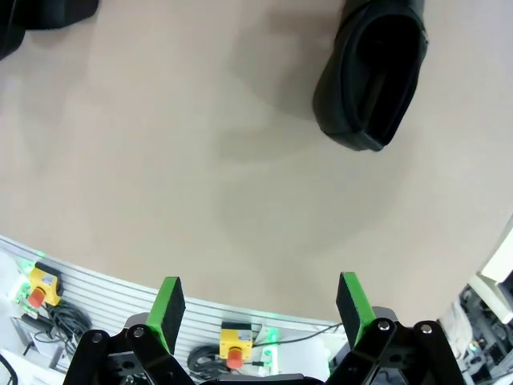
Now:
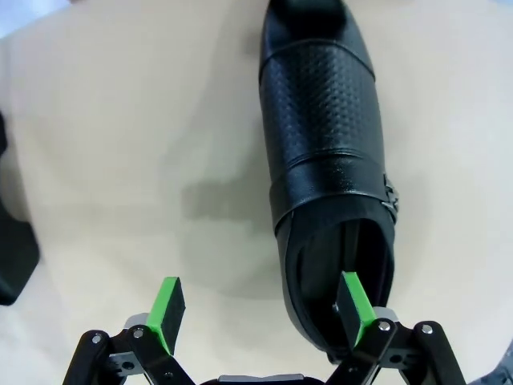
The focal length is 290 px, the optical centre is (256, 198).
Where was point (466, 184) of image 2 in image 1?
[464, 103]
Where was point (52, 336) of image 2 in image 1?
[48, 110]
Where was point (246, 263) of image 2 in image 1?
[287, 70]
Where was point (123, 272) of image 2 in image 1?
[174, 43]
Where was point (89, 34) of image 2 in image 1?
out of view
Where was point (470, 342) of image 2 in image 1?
[425, 271]
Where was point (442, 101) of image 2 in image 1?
[463, 35]
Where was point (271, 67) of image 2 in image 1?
out of view
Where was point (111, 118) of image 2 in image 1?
out of view
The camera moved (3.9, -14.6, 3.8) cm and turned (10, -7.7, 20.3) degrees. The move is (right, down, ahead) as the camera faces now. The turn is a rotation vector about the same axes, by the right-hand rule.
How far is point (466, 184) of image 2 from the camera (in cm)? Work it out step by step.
Match in image 1: (464, 103)
Lens distortion: too large to triangulate
Depth by eye ~ 23.4 cm
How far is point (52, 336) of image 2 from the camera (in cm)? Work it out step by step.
Match in image 1: (48, 110)
Lens distortion: too large to triangulate
Depth by eye ~ 27.7 cm
